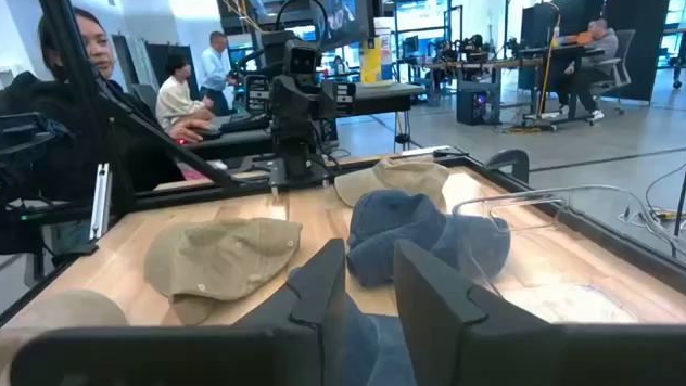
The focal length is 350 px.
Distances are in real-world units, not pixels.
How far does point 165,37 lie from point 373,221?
520.6 centimetres

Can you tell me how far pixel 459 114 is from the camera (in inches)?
193.14

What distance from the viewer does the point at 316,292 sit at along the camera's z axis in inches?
2.74

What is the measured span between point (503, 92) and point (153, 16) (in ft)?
16.068

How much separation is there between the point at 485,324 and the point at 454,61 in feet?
18.126

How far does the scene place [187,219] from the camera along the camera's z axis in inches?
25.34

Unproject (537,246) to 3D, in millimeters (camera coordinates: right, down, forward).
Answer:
(248, 68, 448)

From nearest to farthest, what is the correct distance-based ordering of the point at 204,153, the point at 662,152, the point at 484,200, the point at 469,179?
1. the point at 484,200
2. the point at 469,179
3. the point at 204,153
4. the point at 662,152

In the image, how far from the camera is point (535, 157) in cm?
334.6

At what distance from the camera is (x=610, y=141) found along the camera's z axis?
3.593 metres

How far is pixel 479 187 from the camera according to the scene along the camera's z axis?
2.141ft

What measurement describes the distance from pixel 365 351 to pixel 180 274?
0.213 meters

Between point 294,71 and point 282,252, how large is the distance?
11.82 inches

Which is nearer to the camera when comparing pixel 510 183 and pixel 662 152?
pixel 510 183

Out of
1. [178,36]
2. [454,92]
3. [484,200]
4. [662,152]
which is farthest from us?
[454,92]

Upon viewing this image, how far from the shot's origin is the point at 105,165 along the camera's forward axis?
66.8cm

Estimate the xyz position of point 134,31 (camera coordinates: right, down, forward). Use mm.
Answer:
(-2701, -2084, 4504)

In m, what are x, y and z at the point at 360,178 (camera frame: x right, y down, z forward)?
(0.033, -0.027, 0.658)

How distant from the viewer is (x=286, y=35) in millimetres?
593

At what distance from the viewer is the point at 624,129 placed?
3.905m

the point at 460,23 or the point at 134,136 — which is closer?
the point at 134,136

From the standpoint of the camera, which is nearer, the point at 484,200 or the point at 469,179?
the point at 484,200

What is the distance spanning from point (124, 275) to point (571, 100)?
5.164 metres
